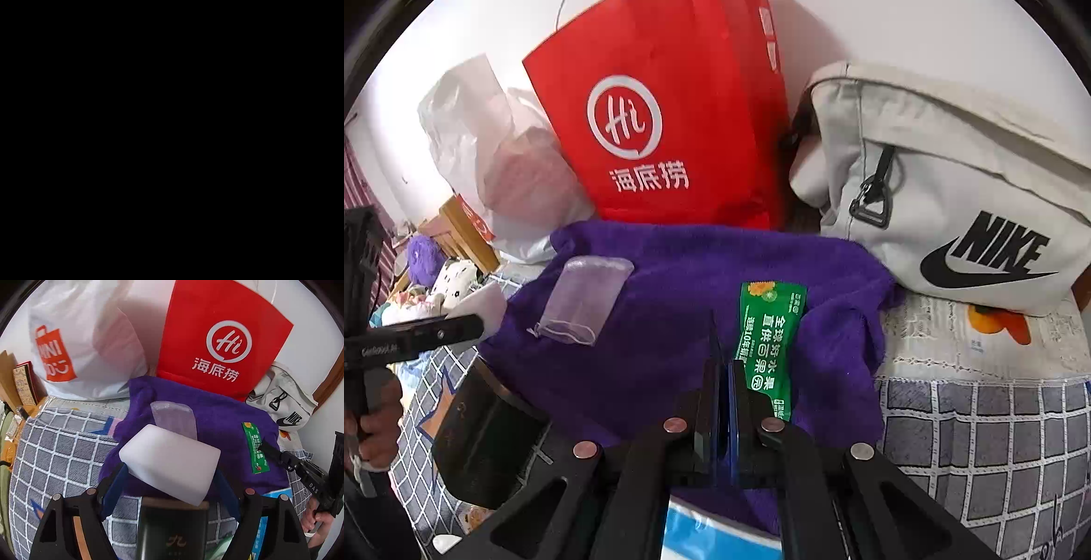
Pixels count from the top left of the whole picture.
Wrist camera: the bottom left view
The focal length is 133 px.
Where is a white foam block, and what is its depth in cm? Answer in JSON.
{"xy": [168, 459], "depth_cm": 10.6}
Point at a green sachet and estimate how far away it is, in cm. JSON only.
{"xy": [256, 450], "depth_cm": 25.4}
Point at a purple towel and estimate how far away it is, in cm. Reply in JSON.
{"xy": [226, 426], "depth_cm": 27.3}
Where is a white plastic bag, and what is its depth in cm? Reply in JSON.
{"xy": [86, 344], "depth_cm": 11.1}
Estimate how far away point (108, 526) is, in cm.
13.7
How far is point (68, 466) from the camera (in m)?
0.164
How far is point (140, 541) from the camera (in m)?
0.098
